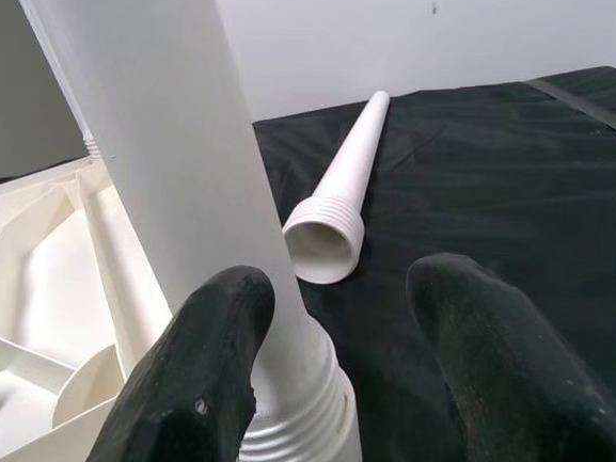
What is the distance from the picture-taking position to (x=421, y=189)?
33.9cm

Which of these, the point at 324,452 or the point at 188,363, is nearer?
the point at 188,363

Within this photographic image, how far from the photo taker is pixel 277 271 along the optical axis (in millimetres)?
120

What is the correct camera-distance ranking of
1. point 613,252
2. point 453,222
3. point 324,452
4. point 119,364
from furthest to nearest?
point 453,222 > point 613,252 > point 119,364 > point 324,452

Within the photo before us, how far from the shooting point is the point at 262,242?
115 millimetres

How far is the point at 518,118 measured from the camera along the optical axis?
1.424 feet

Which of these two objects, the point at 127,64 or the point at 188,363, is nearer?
the point at 188,363

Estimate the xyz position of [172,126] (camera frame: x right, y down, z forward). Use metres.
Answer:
(-0.030, -0.023, 0.095)

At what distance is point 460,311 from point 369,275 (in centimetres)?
18.4

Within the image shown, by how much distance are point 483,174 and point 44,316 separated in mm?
324

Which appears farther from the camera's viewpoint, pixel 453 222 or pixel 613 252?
pixel 453 222

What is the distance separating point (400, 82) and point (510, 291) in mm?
564

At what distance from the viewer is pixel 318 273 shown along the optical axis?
10.55 inches

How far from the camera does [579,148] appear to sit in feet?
1.143

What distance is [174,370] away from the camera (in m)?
0.062

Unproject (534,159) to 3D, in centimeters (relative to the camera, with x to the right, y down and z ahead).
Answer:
(18.3, -5.8, 34.6)

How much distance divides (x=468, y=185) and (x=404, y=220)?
6.8 centimetres

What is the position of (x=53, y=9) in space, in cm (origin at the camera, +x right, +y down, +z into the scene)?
(-5.0, -4.4, 8.4)

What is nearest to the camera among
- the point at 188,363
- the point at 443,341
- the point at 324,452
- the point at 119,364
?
the point at 188,363

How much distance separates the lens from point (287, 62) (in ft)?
1.947

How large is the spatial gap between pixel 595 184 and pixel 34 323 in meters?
0.371

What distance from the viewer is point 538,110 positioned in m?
0.449

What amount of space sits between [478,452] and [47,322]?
257 mm
